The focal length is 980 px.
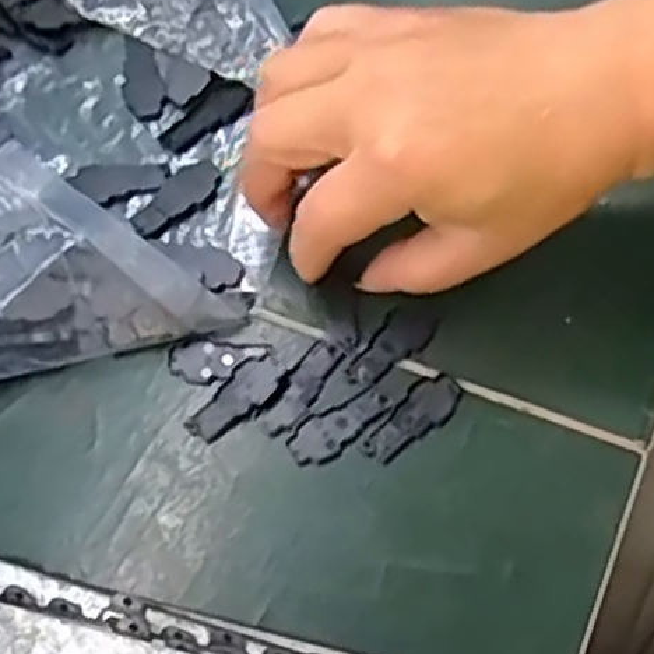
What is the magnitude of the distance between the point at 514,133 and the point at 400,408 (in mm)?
103

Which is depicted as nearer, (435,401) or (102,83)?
(435,401)

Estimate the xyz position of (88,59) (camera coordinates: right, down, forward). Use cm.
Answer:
(-9.4, -10.4, 40.7)

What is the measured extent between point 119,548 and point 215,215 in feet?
0.423

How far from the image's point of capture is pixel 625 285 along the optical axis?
35.4cm

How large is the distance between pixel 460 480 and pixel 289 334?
3.17 inches

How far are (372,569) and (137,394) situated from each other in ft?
0.344

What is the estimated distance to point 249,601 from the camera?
0.322 m

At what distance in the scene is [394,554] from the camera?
325 millimetres

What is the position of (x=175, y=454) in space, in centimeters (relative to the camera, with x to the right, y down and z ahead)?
(-5.3, 4.6, 34.3)

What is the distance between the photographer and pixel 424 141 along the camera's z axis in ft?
0.950

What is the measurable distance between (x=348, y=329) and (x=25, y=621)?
0.484ft

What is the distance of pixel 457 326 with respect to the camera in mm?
357

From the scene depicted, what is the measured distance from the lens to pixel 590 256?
1.174 ft

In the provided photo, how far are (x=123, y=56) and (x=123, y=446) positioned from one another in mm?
159

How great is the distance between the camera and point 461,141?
0.954 feet

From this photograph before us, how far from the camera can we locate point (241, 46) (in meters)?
0.391

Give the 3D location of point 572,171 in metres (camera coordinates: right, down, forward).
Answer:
(0.072, -0.045, 0.294)

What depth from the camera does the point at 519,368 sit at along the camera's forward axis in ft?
1.149
